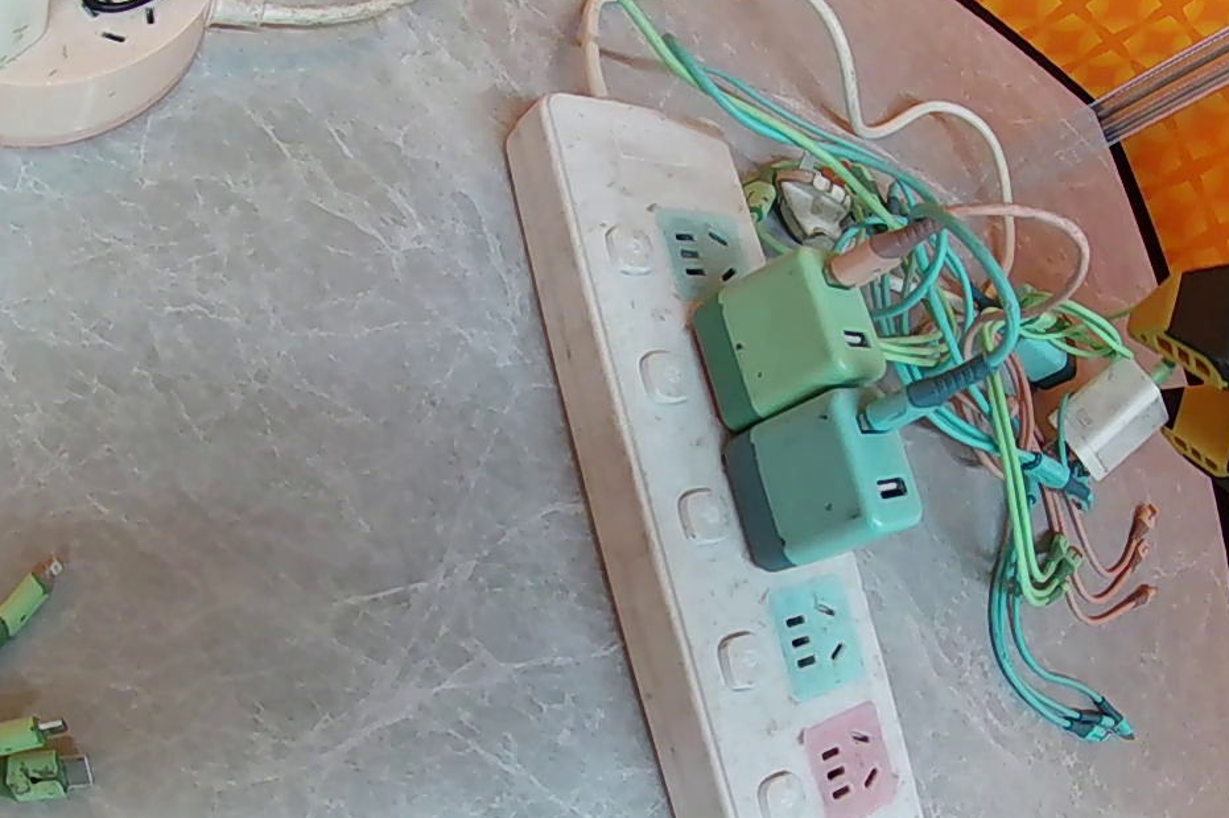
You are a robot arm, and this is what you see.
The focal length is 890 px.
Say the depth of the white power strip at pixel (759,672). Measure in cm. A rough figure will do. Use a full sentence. In this image, the depth of the white power strip at pixel (759,672) is roughly 24cm.
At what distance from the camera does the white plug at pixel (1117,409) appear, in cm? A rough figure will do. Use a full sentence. From where the picture was taken, the white plug at pixel (1117,409) is about 41cm away.
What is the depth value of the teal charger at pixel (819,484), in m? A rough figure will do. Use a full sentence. Along the camera's viewing axis, the teal charger at pixel (819,484) is 0.23m out.
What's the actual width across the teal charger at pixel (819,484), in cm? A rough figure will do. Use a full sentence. The real-world width of the teal charger at pixel (819,484) is close to 5cm.
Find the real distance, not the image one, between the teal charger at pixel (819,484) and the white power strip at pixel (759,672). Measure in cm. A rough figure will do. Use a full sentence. The teal charger at pixel (819,484) and the white power strip at pixel (759,672) sit about 6cm from each other.
